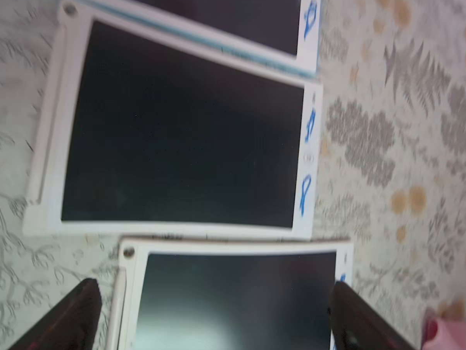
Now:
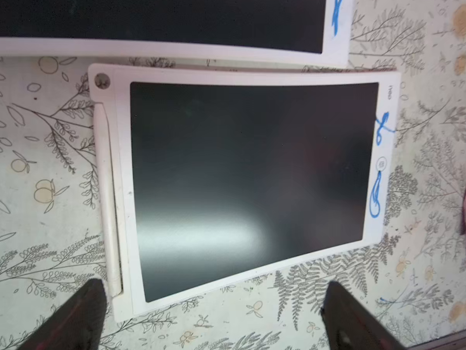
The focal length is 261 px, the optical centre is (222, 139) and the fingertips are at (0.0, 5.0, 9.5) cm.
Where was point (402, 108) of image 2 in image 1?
[356, 270]
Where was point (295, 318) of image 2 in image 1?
out of view
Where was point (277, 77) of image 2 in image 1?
[258, 247]
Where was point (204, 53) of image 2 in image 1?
[204, 229]
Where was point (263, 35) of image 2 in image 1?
[249, 216]
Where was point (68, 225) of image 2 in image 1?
out of view
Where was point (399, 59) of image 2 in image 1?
[352, 231]
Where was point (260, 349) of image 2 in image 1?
out of view
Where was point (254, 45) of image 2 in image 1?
[241, 223]
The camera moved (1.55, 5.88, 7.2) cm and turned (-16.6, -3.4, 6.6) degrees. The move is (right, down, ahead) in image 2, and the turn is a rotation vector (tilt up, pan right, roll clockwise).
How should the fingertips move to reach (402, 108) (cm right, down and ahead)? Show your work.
In image 1: (356, 270)
Lens distortion: small, but non-square pixels can throw off triangulation
Depth ≈ 24.5 cm
Right of the camera ≈ 17.0 cm
Down from the camera ≈ -2.8 cm
From the fingertips = (right, down, depth) - fingertips = (17.0, -2.8, 24.5) - (0.0, 5.0, 9.5) = (17.0, -7.8, 15.0) cm
Would closing now pinch that exact spot? no
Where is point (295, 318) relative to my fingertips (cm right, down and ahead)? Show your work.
In image 1: out of view, so can't triangulate
Depth ≈ 24.3 cm
Right of the camera ≈ 6.9 cm
Down from the camera ≈ 15.6 cm
From the fingertips = (right, down, depth) - fingertips = (6.9, 15.6, 24.3) - (0.0, 5.0, 9.5) = (6.9, 10.6, 14.8) cm
Would closing now pinch that exact spot? no
